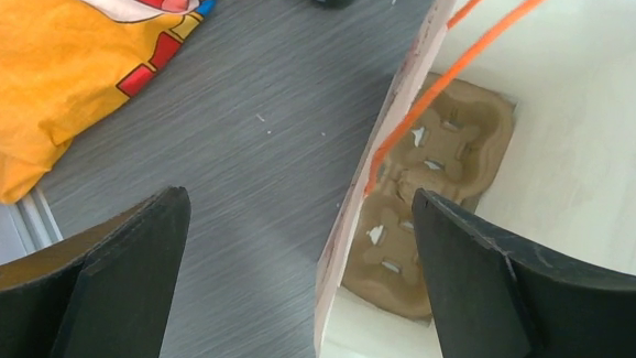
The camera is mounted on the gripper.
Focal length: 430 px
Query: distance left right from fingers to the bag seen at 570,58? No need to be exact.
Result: 17 centimeters right.
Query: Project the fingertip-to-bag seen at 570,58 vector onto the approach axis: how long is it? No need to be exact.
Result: Approximately 13 centimeters.
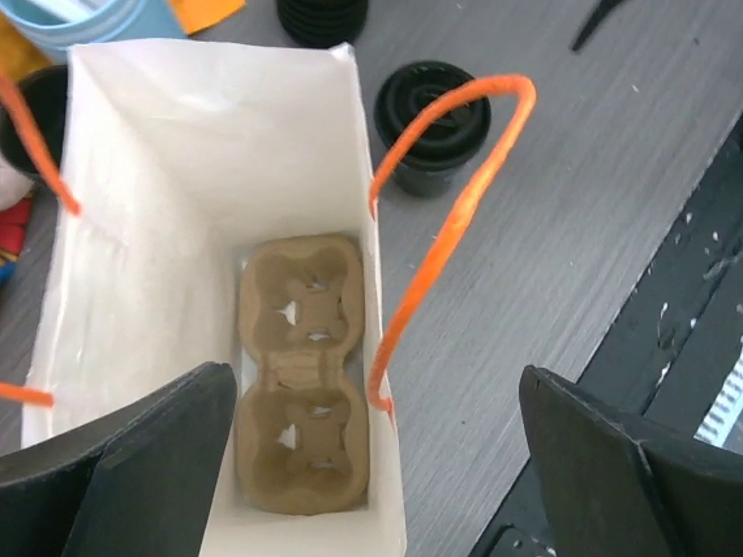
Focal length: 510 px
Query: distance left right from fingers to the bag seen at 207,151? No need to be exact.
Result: 9 centimeters left.
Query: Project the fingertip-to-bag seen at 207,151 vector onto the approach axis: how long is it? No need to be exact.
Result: Approximately 16 centimeters.
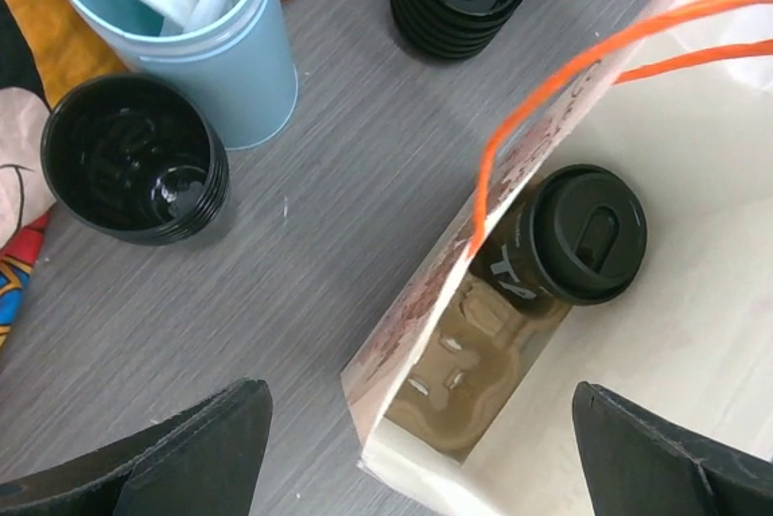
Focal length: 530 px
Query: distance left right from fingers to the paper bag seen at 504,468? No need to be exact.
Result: 5 centimeters right.
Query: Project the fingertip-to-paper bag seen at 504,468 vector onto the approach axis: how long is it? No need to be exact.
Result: Approximately 7 centimeters.
